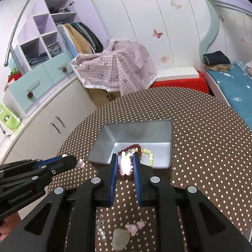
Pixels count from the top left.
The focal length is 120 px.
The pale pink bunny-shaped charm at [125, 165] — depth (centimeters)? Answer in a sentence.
It's roughly 12 cm from the lens.

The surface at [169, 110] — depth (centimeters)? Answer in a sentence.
It's roughly 32 cm from the lens.

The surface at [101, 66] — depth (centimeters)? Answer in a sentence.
It's roughly 87 cm from the lens.

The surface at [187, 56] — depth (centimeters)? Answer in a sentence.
It's roughly 120 cm from the lens.

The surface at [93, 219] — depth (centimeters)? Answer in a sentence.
It's roughly 5 cm from the lens.

